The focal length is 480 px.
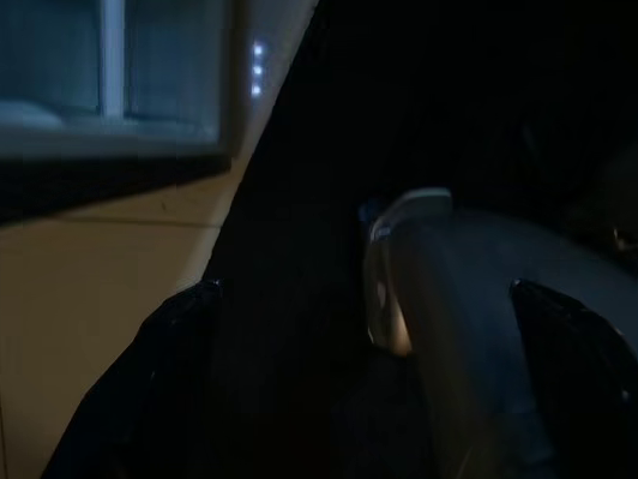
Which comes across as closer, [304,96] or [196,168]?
[196,168]

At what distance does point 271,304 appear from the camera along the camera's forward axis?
0.620m

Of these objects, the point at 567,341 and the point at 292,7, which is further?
the point at 292,7

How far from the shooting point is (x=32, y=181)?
0.201 m

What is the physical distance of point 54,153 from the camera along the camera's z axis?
214 mm

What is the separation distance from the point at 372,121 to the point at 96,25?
0.344m

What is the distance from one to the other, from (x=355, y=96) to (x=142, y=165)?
331 millimetres

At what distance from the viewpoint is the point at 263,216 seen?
1.963 ft

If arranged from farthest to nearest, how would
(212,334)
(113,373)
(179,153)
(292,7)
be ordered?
1. (292,7)
2. (179,153)
3. (212,334)
4. (113,373)

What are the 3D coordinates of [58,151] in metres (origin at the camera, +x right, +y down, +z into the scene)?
(-0.116, -0.039, 0.216)

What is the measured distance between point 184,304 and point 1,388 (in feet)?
2.313

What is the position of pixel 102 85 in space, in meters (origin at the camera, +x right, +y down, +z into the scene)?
(-0.132, -0.094, 0.296)

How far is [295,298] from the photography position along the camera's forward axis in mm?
619

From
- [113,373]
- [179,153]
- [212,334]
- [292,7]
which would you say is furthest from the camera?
[292,7]

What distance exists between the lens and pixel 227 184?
0.585 metres

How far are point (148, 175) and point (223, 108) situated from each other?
0.233 metres

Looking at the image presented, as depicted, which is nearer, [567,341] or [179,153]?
[567,341]

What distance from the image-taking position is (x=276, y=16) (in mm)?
557

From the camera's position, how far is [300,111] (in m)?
0.571

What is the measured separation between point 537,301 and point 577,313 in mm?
11

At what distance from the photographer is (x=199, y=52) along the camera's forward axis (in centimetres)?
48.9

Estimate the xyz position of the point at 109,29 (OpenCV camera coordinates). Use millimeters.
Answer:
(-125, -126, 289)

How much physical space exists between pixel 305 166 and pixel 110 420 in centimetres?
53.0
